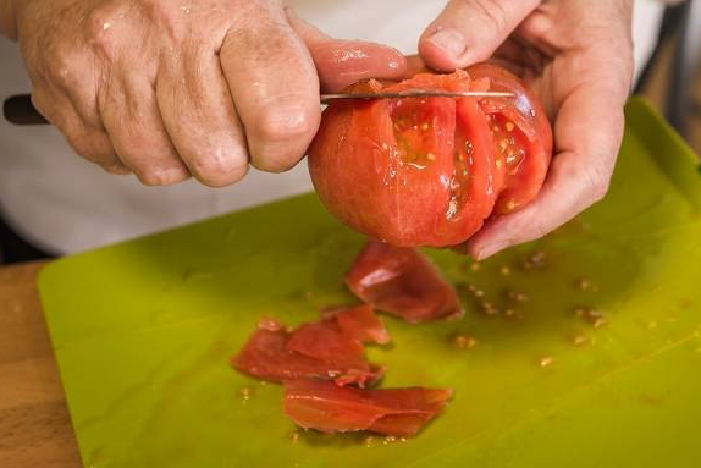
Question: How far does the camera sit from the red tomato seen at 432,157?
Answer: 565 millimeters

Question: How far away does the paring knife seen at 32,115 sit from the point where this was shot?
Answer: 607 millimeters

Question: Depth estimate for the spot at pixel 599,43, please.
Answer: 622 millimeters

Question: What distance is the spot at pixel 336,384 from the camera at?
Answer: 607 millimeters

